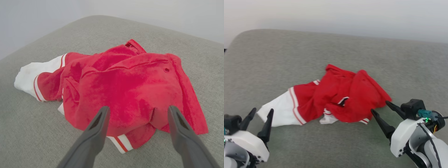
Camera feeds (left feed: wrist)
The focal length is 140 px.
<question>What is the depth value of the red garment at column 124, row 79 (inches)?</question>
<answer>Estimated at 6.7 inches.</answer>
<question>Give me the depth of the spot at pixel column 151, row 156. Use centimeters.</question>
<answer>I'd estimate 16.3 centimeters.</answer>
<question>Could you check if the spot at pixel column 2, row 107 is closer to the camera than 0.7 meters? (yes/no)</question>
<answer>Yes.</answer>
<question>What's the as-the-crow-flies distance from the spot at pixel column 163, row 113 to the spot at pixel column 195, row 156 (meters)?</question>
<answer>Just about 0.090 meters.</answer>
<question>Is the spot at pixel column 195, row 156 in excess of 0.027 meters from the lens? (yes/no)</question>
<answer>Yes.</answer>
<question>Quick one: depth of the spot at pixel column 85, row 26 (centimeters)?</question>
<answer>Looks like 51.1 centimeters.</answer>
